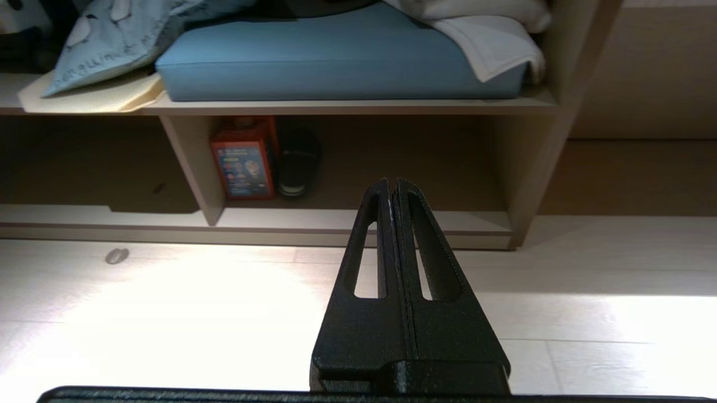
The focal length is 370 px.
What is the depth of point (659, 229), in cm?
98.8
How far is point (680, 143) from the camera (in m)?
1.24
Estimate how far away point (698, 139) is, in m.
1.25
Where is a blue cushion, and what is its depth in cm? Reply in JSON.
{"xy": [362, 54], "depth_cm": 68.4}
